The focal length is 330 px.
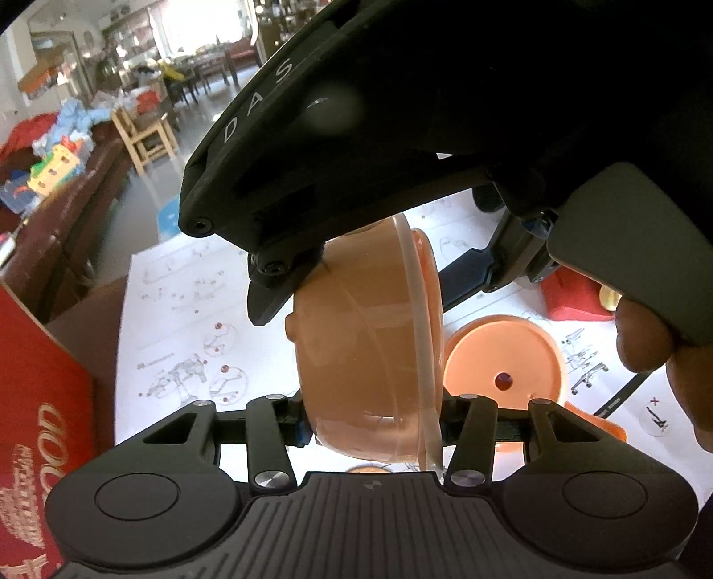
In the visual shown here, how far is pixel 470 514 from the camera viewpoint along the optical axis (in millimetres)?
48

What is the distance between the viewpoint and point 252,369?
0.25 m

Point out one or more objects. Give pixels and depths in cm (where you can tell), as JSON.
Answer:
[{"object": "flat orange disc", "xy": [506, 356]}, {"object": "translucent orange plastic bowl", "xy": [369, 338], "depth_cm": 9.0}]

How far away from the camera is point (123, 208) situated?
1614mm

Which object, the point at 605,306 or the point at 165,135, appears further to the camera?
the point at 165,135

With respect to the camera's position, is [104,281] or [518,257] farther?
[104,281]

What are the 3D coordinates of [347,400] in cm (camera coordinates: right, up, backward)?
(-0.8, -2.9, -9.3)

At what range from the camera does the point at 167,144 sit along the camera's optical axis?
1927 millimetres

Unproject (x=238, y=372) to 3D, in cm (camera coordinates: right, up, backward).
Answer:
(-10.9, -5.8, -24.7)

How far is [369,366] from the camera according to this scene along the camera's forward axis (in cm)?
9.1

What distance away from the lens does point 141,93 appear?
1.84 metres

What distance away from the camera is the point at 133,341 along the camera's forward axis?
278mm

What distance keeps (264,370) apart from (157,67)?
468.0 cm

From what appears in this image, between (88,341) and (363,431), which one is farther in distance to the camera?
(88,341)

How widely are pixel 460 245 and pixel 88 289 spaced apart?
5.226 feet

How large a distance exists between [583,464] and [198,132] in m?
3.10

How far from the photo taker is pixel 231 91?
10.444 ft

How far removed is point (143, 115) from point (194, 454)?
2.95 m
